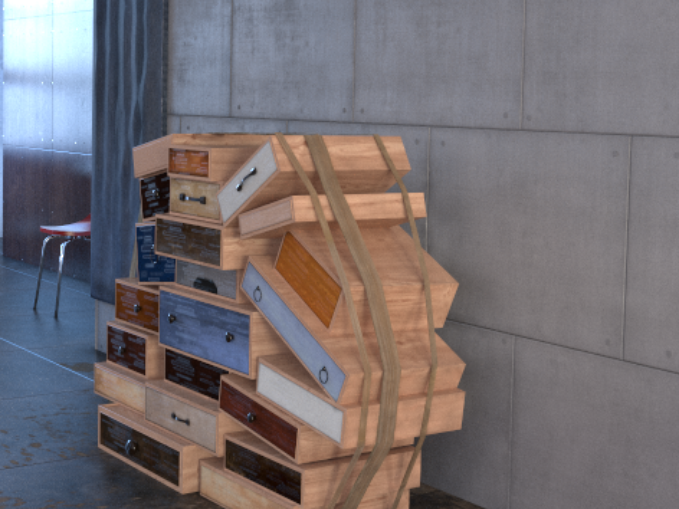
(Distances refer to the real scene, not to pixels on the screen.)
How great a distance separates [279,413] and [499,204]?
102 cm

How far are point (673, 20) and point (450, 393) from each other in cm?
136

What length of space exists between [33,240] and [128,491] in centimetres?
651

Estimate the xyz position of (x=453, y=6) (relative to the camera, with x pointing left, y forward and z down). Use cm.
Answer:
(-41, 450, -89)

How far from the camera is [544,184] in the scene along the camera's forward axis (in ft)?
13.6

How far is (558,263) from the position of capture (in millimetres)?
4118

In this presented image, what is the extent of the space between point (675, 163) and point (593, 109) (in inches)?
14.8

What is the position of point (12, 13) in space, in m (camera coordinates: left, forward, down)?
(2.81, 11.08, -2.08)

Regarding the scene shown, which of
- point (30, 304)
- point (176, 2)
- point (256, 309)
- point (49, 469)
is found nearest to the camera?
point (256, 309)

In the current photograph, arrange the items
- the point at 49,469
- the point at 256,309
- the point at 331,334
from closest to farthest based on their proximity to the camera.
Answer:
1. the point at 331,334
2. the point at 256,309
3. the point at 49,469

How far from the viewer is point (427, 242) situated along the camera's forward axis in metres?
4.70

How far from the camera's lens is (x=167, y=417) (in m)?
4.82

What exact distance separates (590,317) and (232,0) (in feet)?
8.58

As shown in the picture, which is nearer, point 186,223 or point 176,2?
point 186,223

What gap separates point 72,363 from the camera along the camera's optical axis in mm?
6894

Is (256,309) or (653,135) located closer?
(653,135)

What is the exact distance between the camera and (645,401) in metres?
3.84

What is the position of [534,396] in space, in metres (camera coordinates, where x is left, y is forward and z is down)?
(-0.65, 4.25, 0.47)

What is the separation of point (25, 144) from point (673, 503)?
324 inches

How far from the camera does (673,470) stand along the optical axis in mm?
3754

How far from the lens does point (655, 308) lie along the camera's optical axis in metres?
3.78

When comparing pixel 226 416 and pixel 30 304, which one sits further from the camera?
pixel 30 304

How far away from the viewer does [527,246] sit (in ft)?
13.9
